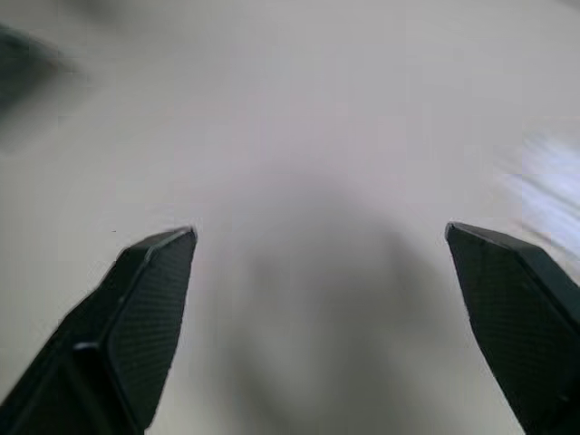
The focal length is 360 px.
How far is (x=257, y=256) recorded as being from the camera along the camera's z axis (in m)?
0.161

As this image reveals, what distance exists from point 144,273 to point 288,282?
96 mm

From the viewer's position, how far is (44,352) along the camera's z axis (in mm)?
55

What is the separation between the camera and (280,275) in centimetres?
16.0

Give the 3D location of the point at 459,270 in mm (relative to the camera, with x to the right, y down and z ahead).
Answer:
(45, 14, 94)

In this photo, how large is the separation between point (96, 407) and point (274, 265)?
10.7 cm

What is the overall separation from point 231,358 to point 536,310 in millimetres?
98

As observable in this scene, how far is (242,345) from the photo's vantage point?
13.5 cm

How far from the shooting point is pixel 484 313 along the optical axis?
0.267 ft

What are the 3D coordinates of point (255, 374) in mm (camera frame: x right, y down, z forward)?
(-12, 57, 129)

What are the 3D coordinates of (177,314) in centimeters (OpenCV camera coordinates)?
(-2.6, 2.4, 8.6)

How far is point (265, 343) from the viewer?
0.457 ft

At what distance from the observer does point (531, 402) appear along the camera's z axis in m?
0.066

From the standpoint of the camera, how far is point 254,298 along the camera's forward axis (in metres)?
0.149

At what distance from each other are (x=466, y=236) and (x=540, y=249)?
0.069ft

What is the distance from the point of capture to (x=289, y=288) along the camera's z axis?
0.157 metres

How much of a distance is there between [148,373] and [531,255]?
7.7 centimetres
